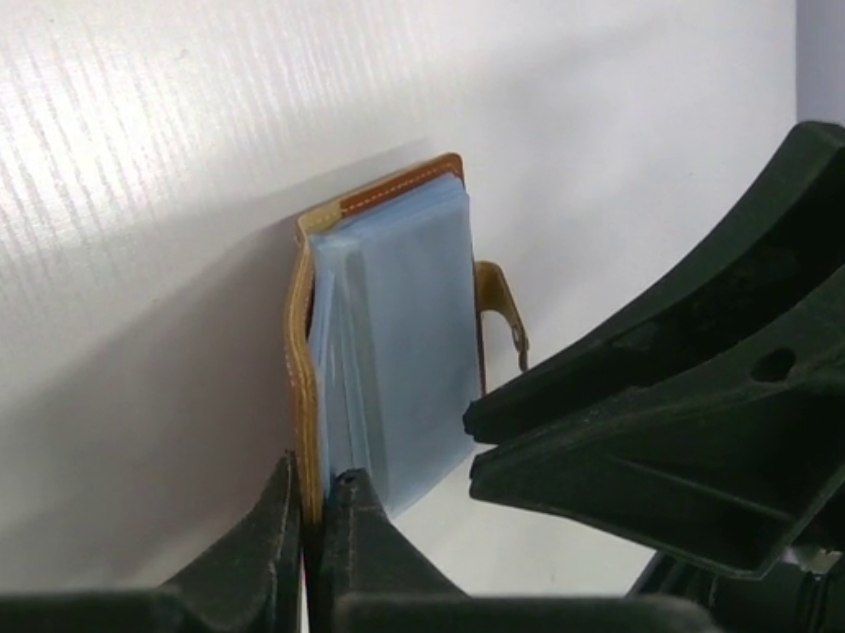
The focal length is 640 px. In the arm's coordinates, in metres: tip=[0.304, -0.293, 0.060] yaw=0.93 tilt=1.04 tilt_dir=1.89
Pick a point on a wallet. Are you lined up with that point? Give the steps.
Wallet: at (389, 296)
Going straight down, the gripper lands at: (235, 459)
Error right in the picture ≈ 0.036 m
Error up in the picture ≈ 0.046 m
Picture right, in the arm's axes = (cos(yaw), sin(yaw)) = (cos(0.93), sin(0.93)) = (0.598, 0.802)
Picture up, in the arm's axes = (-sin(yaw), cos(yaw)) = (-0.802, 0.598)
Move = error right · picture right + error up · picture up = 0.036 · (0.598, 0.802) + 0.046 · (-0.802, 0.598) = (-0.015, 0.056) m
New position = tip + move = (0.304, -0.293) + (-0.015, 0.056) = (0.289, -0.237) m
Distance to move = √((-0.015)² + 0.056²) = 0.058 m
Lined up (within 0.02 m)? 0.058 ≥ 0.02, so no
